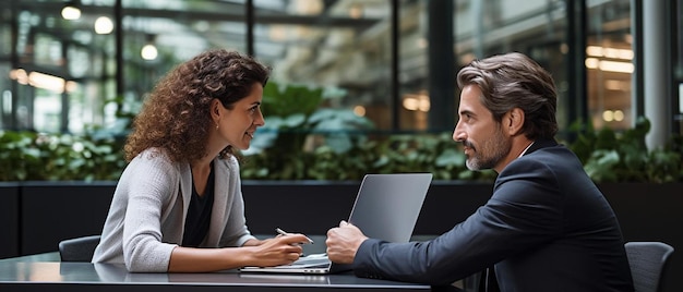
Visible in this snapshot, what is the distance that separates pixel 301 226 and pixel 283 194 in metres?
0.21

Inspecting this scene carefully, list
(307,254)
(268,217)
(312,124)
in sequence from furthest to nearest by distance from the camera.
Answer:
(312,124)
(268,217)
(307,254)

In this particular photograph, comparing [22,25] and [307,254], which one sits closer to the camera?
[307,254]

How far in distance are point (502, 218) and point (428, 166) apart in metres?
3.71

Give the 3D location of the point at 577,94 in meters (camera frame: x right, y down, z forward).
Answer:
(1.95, -0.43, 7.55)

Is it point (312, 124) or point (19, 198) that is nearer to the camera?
point (19, 198)

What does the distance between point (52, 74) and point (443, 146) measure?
11.6ft

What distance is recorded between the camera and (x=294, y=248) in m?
2.36

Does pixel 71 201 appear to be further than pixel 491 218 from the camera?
Yes

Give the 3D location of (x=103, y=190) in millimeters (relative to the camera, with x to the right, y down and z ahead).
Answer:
(-1341, 249, 5152)

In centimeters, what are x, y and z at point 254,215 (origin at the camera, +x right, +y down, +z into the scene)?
(-48, 39, 510)

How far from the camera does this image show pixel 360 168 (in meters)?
5.86

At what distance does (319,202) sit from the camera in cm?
508

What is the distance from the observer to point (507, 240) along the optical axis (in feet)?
7.17

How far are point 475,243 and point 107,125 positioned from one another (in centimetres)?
486

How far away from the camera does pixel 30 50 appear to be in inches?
299

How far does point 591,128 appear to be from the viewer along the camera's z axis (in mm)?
5910

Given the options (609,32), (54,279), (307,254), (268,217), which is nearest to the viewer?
(54,279)

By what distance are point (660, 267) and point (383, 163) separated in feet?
11.7

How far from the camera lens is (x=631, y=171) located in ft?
17.2

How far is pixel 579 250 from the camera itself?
223 cm

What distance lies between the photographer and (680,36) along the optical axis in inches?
251

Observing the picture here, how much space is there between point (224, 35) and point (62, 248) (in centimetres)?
494
